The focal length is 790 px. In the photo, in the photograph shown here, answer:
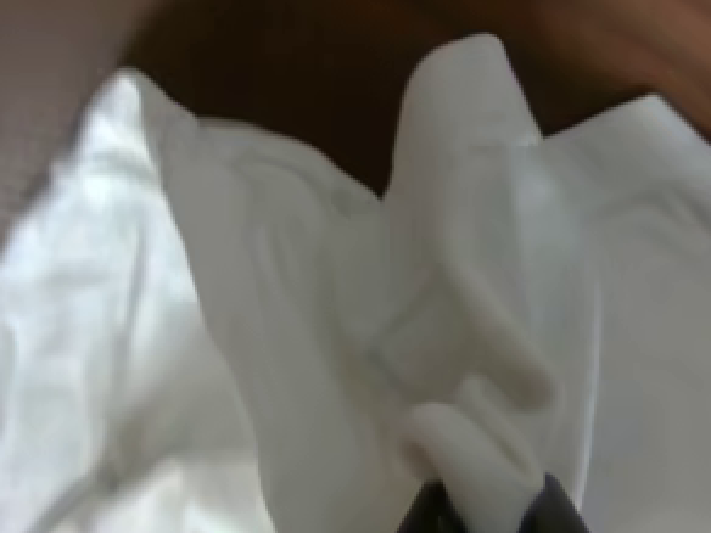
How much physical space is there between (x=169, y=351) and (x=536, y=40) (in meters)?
0.105

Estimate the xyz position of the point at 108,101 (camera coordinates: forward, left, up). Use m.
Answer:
(0.165, 0.048, 0.033)

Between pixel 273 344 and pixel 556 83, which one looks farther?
pixel 556 83

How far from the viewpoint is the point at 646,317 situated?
0.604ft

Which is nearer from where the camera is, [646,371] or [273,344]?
[273,344]

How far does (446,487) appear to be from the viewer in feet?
0.286

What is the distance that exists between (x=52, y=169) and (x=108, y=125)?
1.7cm

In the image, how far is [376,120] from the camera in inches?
7.01

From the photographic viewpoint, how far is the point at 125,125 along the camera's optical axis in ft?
0.537

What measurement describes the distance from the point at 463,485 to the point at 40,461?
124 millimetres

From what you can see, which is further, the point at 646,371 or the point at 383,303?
the point at 646,371

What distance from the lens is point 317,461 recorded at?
15.8 cm

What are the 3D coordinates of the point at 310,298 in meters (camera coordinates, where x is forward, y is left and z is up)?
(0.162, 0.008, -0.006)

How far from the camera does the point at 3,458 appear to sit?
182 millimetres

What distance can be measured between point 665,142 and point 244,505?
0.126 meters

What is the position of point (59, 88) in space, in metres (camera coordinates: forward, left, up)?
(0.167, 0.057, 0.035)

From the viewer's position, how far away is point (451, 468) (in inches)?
3.52

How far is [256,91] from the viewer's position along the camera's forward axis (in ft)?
0.565

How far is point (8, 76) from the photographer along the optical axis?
0.165 metres

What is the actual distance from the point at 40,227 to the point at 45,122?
0.069 feet
